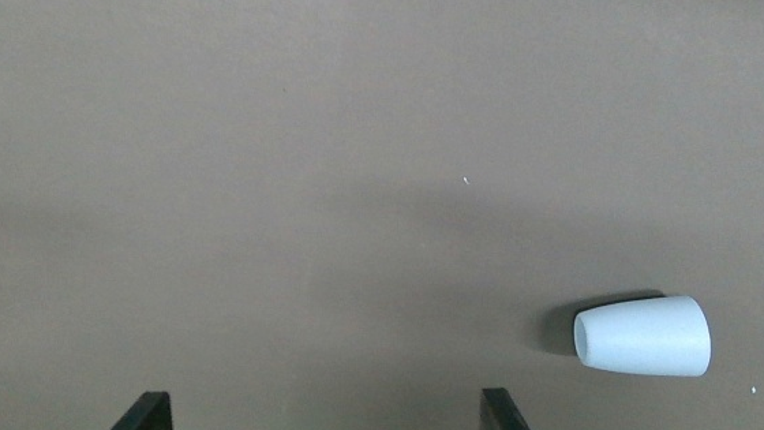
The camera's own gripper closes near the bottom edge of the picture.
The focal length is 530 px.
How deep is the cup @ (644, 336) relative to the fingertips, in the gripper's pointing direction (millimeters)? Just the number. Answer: 323
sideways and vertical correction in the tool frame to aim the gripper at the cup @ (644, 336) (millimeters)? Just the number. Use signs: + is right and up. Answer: [275, -71]
